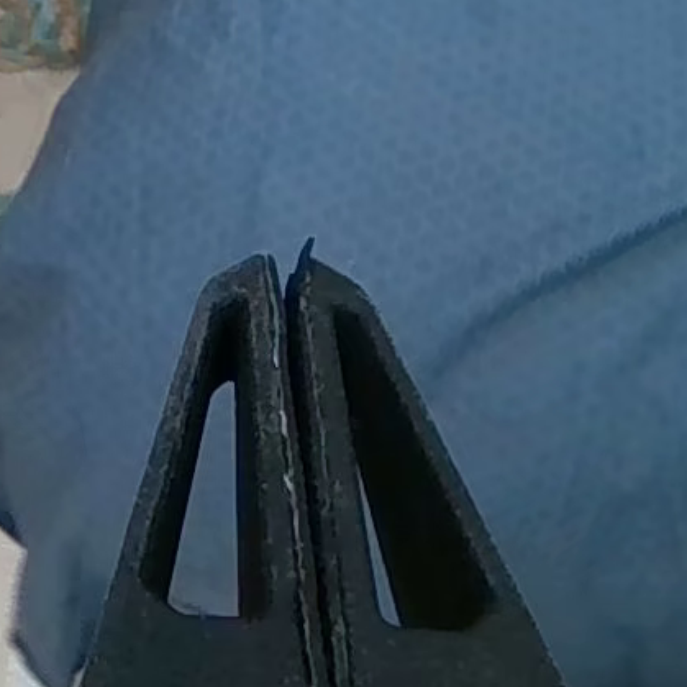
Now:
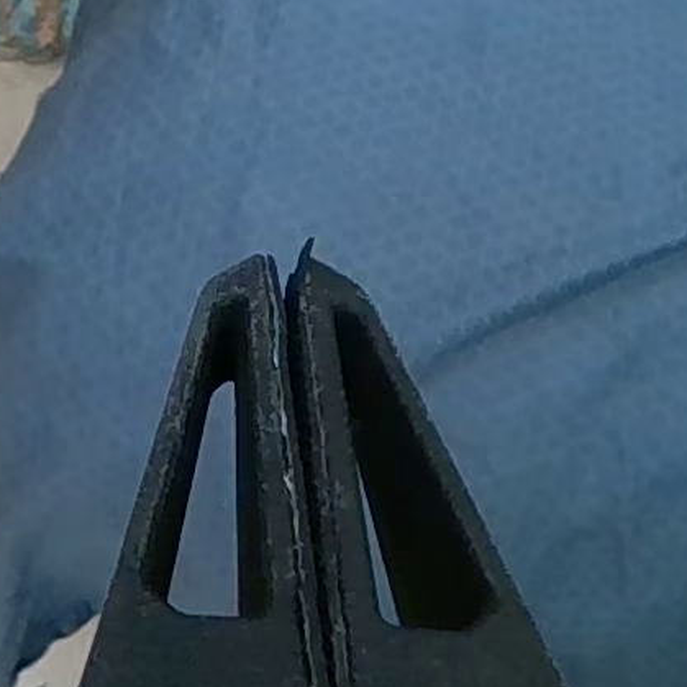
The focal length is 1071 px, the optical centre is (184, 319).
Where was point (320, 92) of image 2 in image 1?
[331, 76]
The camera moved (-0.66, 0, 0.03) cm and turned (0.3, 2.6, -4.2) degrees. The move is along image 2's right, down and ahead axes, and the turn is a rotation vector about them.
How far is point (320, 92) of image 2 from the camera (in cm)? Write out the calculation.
Match in image 1: (331, 76)
Lens distortion: small
With the camera's turn undone = (331, 76) rotated by (-0.3, -2.6, 4.2) degrees = (299, 93)
Parallax in x = 299 − 320 = -21 px
Pixels from centre = 299 − 184 = 115 px
Depth = (focal length × move right − pixels from centre × move ahead) ÷ parallax = (1071 × (-0.66) − 115 × 0.03) ÷ (-21) = (-706.86 − 3.45) ÷ (-21) = -710.31 ÷ (-21) = 33.8 cm
